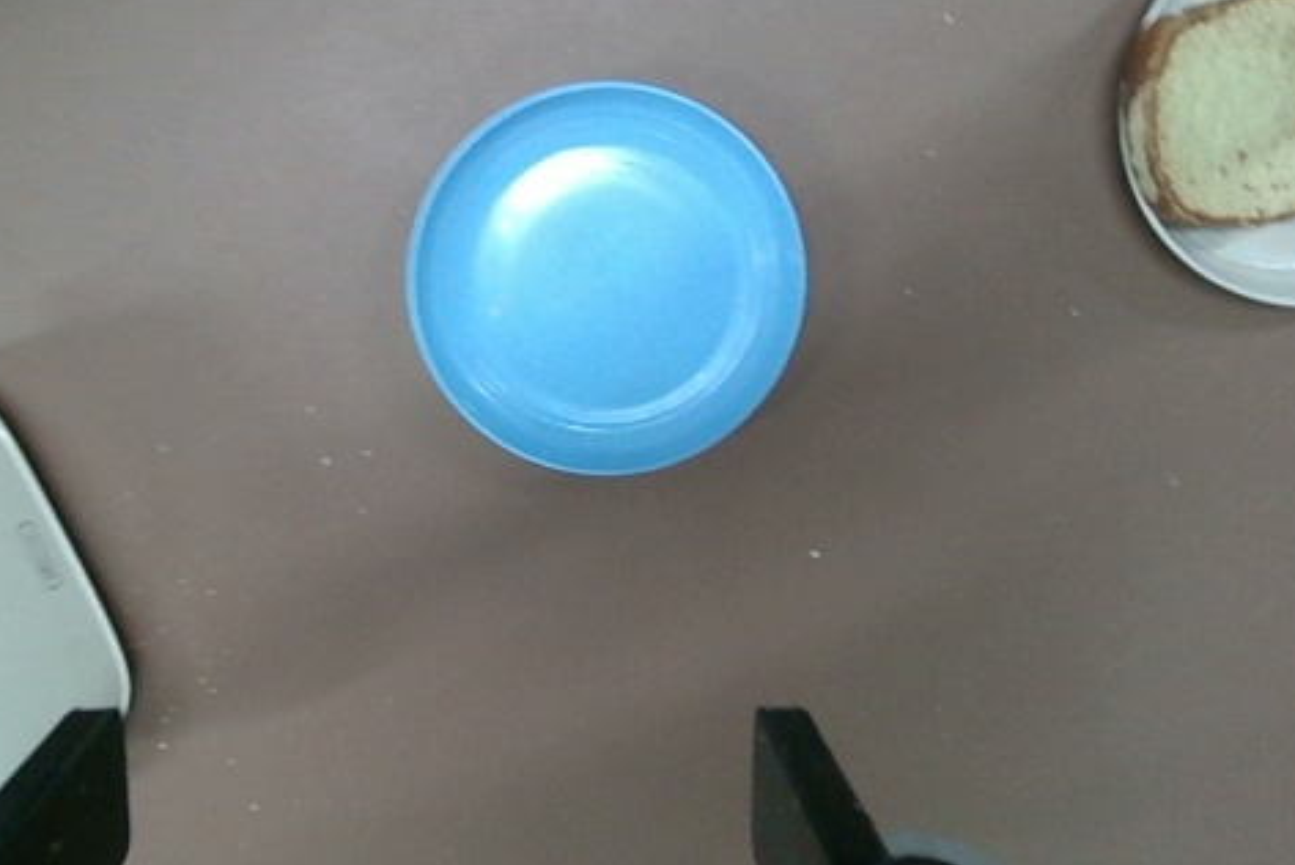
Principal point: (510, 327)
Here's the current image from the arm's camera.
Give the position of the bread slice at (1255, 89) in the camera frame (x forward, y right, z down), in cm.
(49.8, 35.2, -11.3)
